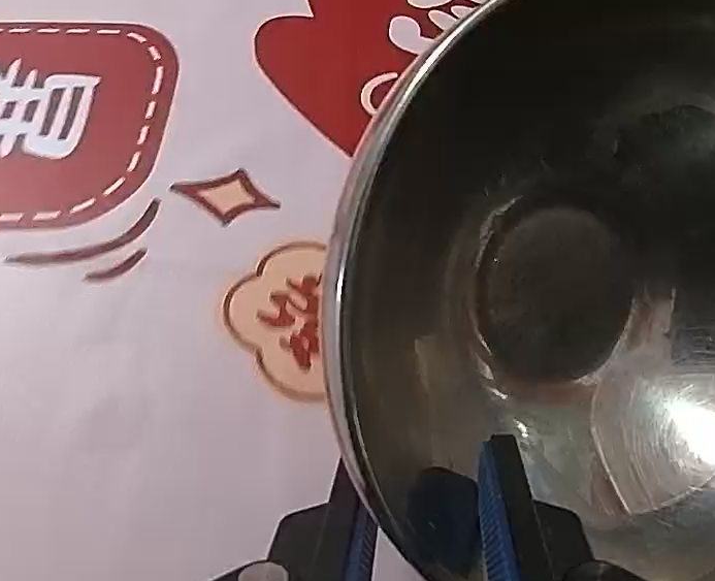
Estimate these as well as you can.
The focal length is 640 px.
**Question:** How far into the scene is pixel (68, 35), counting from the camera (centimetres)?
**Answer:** approx. 21.9 cm

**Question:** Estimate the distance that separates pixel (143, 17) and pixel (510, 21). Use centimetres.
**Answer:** approx. 18.0 cm

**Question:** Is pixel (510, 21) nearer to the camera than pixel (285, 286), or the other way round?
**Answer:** pixel (510, 21)

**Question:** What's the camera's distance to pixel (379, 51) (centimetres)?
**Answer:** approx. 24.0 cm

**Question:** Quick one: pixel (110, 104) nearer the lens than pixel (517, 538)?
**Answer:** nope

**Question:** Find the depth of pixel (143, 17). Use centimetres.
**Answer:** approx. 22.8 cm

